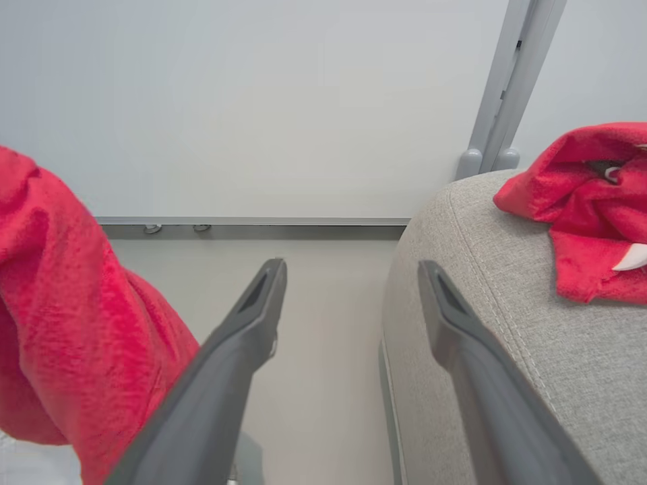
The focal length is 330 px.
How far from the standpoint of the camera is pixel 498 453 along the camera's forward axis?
5.5 cm

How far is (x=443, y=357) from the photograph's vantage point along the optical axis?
8.4 centimetres

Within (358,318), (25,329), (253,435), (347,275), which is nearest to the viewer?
(25,329)

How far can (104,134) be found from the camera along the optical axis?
579mm

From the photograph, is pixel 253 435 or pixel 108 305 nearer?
pixel 108 305

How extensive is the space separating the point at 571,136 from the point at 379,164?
41.9cm

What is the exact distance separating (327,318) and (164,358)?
1.422ft

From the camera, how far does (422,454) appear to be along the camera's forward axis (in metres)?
0.256

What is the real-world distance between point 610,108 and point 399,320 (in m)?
0.552

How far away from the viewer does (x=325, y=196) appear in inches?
26.02

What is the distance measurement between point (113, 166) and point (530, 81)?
742 millimetres

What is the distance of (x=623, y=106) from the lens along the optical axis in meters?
0.522

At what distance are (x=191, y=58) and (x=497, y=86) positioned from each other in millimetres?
484

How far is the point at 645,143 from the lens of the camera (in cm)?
17.7

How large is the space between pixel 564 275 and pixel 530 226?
0.064m

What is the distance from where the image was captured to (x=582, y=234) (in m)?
0.220

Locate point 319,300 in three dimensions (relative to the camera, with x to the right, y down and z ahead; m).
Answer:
(-0.006, 0.112, 0.632)

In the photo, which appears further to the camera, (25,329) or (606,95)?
(606,95)

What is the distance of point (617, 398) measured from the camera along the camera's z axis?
0.513ft

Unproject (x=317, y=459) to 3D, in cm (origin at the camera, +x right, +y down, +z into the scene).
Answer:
(-0.8, 29.1, 43.7)

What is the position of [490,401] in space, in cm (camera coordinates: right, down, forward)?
(3.2, 3.1, 6.1)

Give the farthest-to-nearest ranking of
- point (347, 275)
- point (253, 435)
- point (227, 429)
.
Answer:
point (347, 275)
point (253, 435)
point (227, 429)

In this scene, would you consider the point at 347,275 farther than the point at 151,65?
Yes
